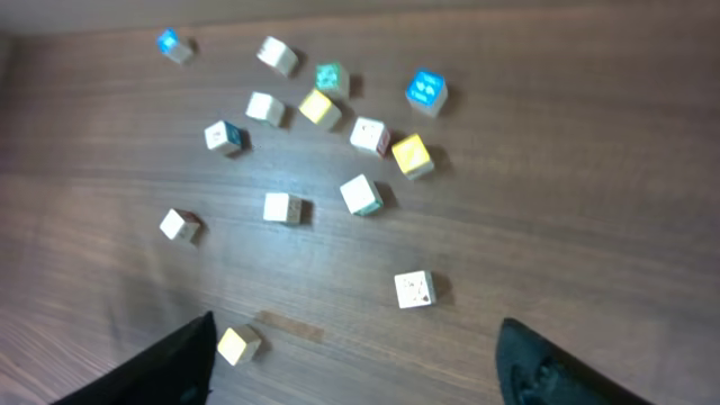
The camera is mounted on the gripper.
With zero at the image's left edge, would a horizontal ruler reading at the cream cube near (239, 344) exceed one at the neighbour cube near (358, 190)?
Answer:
no
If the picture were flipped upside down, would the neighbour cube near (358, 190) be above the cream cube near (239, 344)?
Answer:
no
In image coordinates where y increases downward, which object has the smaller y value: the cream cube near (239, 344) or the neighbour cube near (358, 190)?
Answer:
the neighbour cube
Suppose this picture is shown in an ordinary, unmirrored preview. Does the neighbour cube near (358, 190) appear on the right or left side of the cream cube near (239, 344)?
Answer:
right
